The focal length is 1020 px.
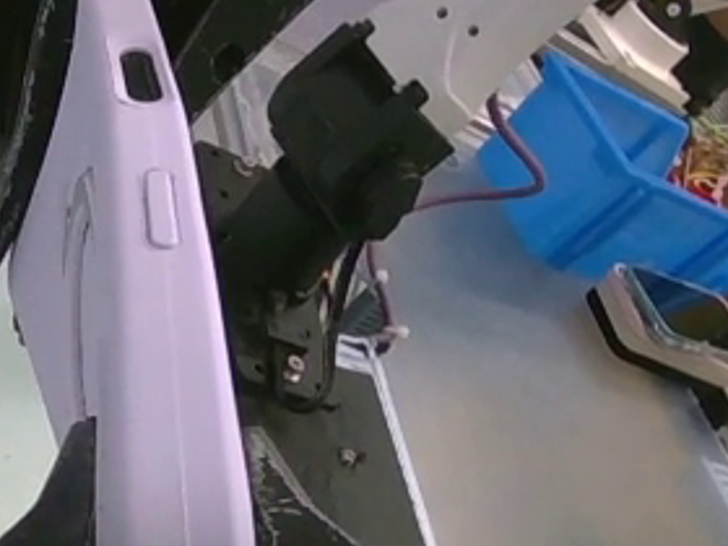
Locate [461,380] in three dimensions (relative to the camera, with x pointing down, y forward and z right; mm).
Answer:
(70, 674, 61)

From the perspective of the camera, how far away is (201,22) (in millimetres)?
237

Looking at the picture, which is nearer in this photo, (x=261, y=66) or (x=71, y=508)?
(x=71, y=508)

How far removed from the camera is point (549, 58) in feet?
2.905

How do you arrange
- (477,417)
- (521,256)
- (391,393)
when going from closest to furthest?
(391,393) < (477,417) < (521,256)

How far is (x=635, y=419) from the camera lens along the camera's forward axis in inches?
31.42

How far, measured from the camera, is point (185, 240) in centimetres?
11.7

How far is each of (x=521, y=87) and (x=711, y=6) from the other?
0.543 m

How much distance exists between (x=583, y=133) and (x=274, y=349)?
405 millimetres

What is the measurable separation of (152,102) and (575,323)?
73.7cm

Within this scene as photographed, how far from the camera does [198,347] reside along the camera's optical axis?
0.336ft

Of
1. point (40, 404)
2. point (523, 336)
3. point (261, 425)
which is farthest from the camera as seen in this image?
point (523, 336)

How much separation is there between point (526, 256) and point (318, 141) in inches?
15.33

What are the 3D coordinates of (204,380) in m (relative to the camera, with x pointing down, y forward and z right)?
(0.011, 0.099, -0.016)

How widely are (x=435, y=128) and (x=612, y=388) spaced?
36.4 centimetres

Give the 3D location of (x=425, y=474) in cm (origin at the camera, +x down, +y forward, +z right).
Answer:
(11.3, 57.7, 3.3)

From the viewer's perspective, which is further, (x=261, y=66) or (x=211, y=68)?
(x=261, y=66)

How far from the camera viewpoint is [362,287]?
0.659m

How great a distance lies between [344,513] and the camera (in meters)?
0.501

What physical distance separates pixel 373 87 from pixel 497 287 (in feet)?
1.045

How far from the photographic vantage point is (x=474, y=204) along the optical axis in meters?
0.880

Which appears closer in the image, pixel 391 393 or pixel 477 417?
pixel 391 393

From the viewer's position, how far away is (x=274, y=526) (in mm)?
106
